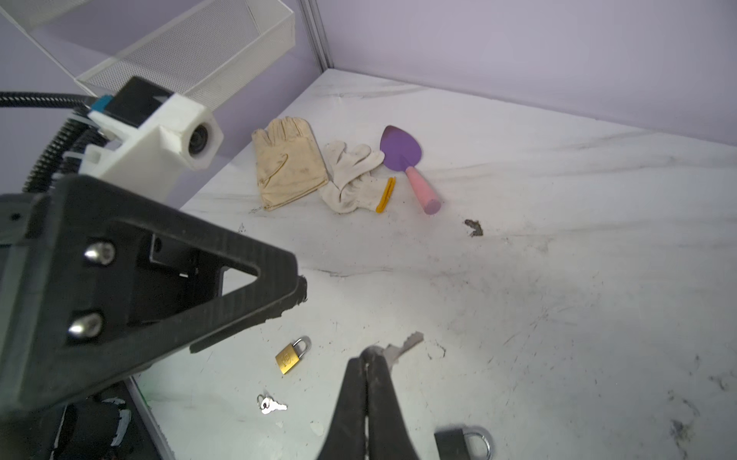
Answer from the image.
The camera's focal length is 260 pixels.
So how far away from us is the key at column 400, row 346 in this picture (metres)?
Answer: ~0.313 m
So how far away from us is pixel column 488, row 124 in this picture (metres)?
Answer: ~0.475 m
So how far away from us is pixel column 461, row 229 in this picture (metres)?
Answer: ~0.378 m
